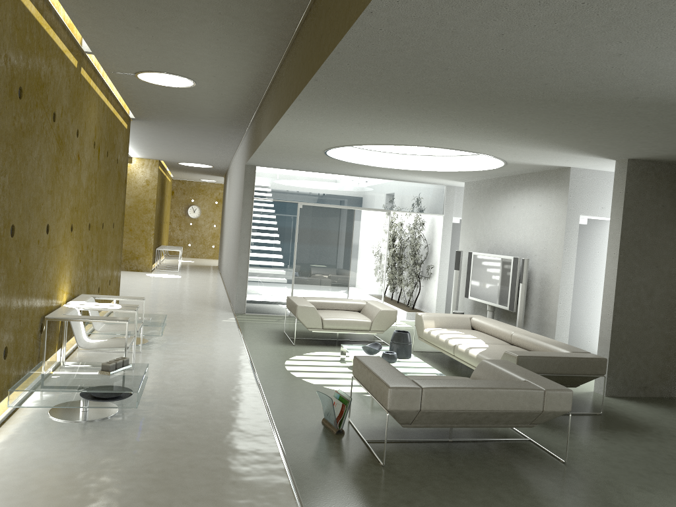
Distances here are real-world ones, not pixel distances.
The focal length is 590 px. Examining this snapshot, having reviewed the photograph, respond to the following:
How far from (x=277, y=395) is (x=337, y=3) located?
368 cm

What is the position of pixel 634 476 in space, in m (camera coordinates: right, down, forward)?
(2.20, 1.65, 4.33)

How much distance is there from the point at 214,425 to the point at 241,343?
3.32 m

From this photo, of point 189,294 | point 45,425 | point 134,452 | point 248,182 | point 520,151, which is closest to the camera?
point 134,452

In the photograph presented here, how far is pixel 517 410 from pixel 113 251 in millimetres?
7082

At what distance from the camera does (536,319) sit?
8107 millimetres

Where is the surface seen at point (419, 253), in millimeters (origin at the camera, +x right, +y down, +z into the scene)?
(1753, 7, 12590)

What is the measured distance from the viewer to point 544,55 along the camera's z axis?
327 centimetres

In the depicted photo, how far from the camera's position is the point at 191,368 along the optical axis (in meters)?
6.45

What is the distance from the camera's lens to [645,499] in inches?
155

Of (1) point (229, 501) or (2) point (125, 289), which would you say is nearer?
(1) point (229, 501)

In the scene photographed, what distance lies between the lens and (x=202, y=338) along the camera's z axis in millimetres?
8164

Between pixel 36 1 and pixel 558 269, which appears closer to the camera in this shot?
pixel 36 1

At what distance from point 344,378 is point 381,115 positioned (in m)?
2.96

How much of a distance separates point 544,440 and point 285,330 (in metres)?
5.06

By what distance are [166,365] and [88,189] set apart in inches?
91.3

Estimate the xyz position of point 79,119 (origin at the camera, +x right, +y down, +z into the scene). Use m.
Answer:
(-2.75, -1.42, 6.23)

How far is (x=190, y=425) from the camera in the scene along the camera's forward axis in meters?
4.67

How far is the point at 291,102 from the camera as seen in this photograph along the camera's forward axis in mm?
5103

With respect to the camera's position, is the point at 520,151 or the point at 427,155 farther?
the point at 427,155

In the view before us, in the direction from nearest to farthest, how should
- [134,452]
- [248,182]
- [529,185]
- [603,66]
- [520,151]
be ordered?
[603,66] → [134,452] → [520,151] → [529,185] → [248,182]

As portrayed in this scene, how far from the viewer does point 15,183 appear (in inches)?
168

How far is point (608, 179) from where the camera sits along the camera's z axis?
303 inches
